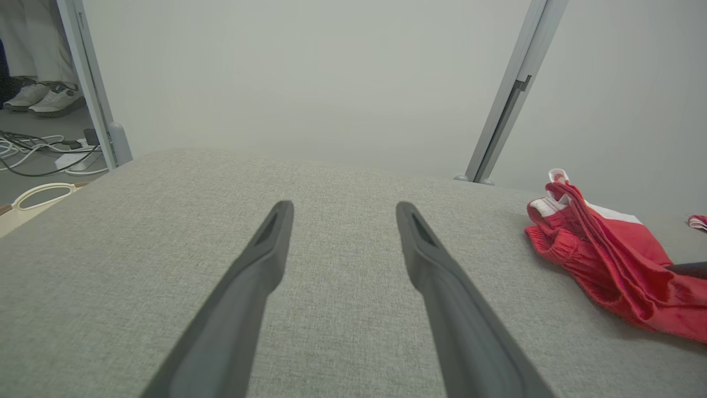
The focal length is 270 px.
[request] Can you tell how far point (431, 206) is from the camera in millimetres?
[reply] 330 millimeters
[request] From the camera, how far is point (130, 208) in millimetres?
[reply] 272 millimeters
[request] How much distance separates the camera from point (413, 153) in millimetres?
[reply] 699 millimeters
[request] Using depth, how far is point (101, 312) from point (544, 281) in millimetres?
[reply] 348 millimeters
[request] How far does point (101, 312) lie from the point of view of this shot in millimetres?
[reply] 176 millimeters
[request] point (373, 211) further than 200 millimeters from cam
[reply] yes
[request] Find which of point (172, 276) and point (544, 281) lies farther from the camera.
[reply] point (544, 281)
